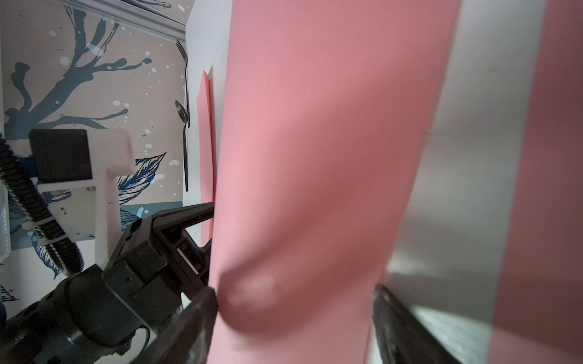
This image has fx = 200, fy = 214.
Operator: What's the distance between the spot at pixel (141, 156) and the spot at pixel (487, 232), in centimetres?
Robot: ~70.6 cm
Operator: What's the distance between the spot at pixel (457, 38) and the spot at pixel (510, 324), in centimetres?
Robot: ~8.9 cm
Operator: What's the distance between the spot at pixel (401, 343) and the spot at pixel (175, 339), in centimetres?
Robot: ~8.4 cm
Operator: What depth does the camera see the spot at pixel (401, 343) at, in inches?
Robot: 3.1 in from the camera.
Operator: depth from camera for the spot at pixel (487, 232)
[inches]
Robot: The camera is 2.7 in from the spot at pixel (487, 232).
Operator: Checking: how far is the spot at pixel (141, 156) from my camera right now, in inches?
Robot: Maybe 22.5 in.
